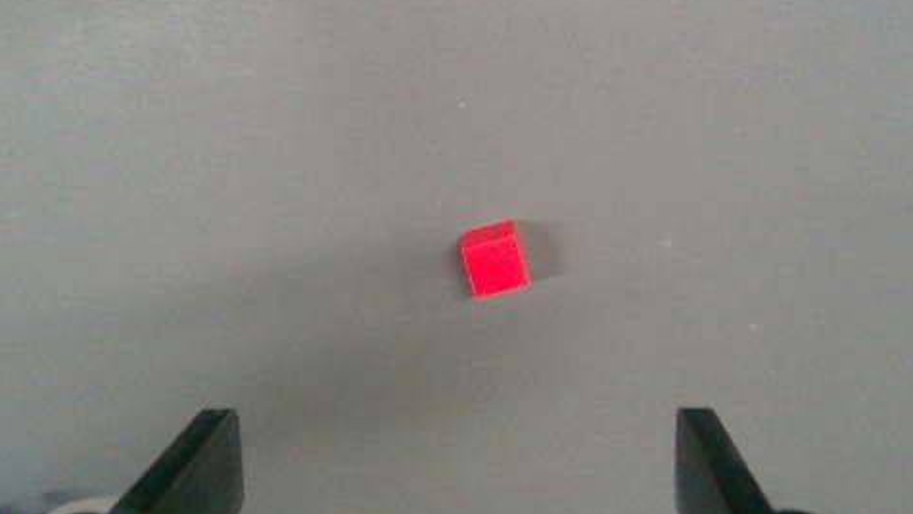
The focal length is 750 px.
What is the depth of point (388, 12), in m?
0.471
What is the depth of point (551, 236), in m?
0.500
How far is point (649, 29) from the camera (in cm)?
47.4
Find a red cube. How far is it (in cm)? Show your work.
Pixel: (493, 256)
Edge pixels: (486, 226), (502, 293)
Size in the image = sqrt((502 - 486)**2 + (293 - 226)**2) = 69 px
Physical size ~ 4.5 cm
Depth = focal length * physical size / size in the image = 750 * 4.5 / 69 = 48.9 cm
